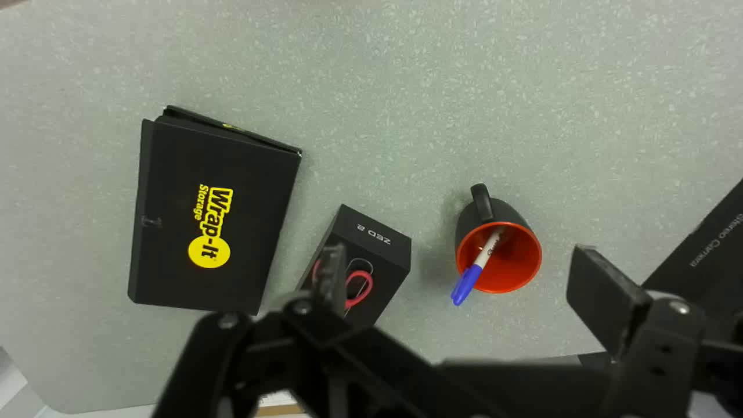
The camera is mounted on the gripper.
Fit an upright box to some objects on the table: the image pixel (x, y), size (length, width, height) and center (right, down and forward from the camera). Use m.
1. black and orange mug: [515, 259], [0.121, 0.085, 0.088], [0.133, 0.026, 0.488] m

